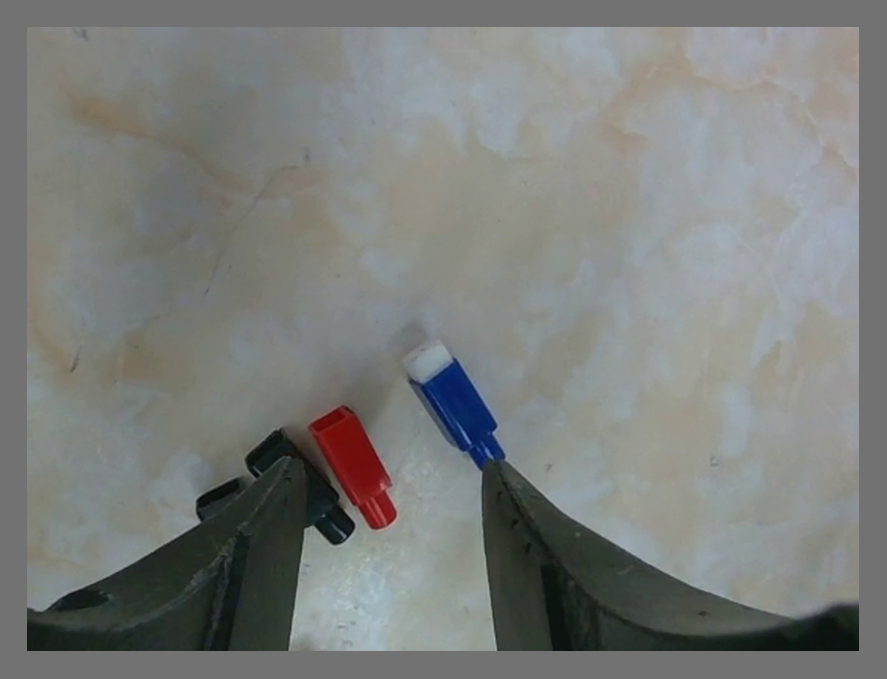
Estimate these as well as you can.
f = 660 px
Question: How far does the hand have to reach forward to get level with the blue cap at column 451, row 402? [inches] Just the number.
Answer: 1.3

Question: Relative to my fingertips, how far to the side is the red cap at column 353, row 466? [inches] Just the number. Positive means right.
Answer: -0.4

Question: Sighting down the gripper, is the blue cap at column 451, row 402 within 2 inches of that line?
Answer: Yes

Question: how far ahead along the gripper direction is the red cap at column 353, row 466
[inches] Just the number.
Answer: 0.6

